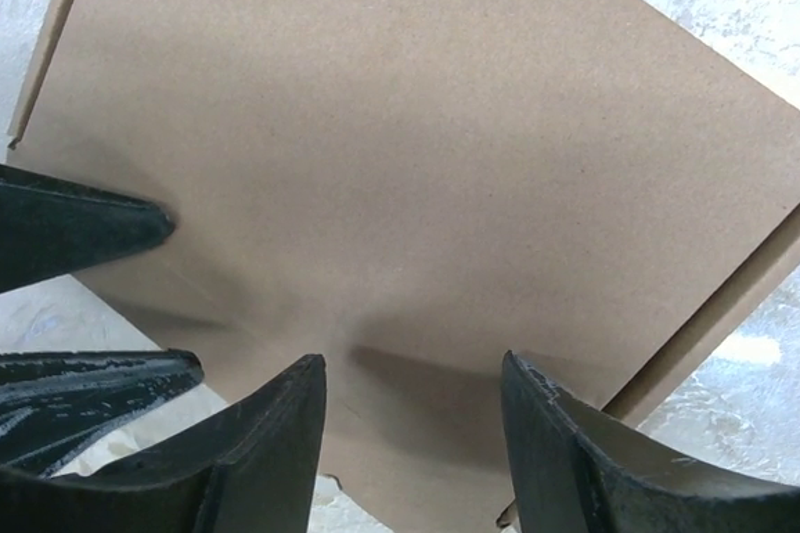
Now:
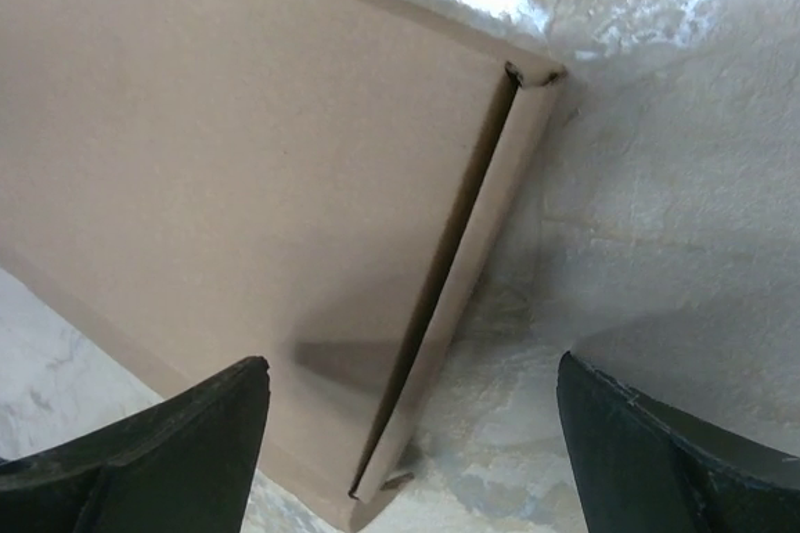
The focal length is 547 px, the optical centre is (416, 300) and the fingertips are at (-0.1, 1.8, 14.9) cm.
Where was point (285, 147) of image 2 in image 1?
[585, 166]
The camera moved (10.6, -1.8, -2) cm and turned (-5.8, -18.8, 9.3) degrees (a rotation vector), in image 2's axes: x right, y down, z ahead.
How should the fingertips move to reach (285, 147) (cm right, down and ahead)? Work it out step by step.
In image 1: (585, 166)
Lens distortion: small
Without the rotation = (585, 166) rotated by (5.8, 18.8, -9.3) degrees = (787, 28)
Shift in x = 787 - 285 = 502 px
Pixels from centre = 787 - 416 = 371 px
Depth = (focal length * move right - pixels from centre * move ahead) / shift = (547 * 10.6 - 371 * (-2)) / 502 = (5798.2 - (-742)) / 502 = 6540.2 / 502 = 13.0 cm
Right of the camera = (x - centre x) * depth / focal length = (285 - 416) * 13.0 / 547 = -3.1 cm
Down from the camera = (y - centre y) * depth / focal length = (147 - 300) * 13.0 / 547 = -3.6 cm
Offset = (right, down, depth) - fingertips = (-3.1, -3.6, 13.0) - (-0.1, 1.8, 14.9) = (-3.0, -5.4, -1.9) cm
Between the fingers? no
